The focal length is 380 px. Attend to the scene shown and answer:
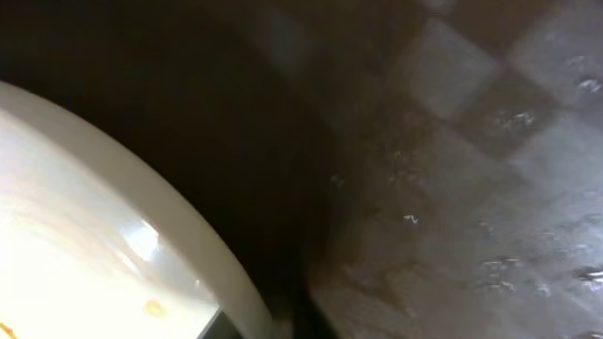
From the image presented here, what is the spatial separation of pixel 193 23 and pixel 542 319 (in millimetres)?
95

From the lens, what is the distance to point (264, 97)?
77 millimetres

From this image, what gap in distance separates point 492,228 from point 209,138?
0.201 ft

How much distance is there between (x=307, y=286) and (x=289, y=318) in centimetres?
1.1

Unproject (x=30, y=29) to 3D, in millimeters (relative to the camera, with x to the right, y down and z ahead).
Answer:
(-63, -33, 83)

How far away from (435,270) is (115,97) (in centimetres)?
8.3

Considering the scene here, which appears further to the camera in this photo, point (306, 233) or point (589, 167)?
point (306, 233)

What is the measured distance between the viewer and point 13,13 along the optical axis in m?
0.082

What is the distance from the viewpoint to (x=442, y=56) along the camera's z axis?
6.6 centimetres

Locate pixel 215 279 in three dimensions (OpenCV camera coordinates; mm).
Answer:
(-17, 22, 75)

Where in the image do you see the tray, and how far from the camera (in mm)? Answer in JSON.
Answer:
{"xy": [483, 196], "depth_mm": 75}

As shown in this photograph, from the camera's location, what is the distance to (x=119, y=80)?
0.272 feet

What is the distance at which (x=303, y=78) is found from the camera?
0.073 m

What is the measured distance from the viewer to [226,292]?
2.96 inches

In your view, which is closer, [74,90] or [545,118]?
[545,118]

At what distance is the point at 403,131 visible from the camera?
7.3 centimetres

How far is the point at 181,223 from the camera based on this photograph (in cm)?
7.6
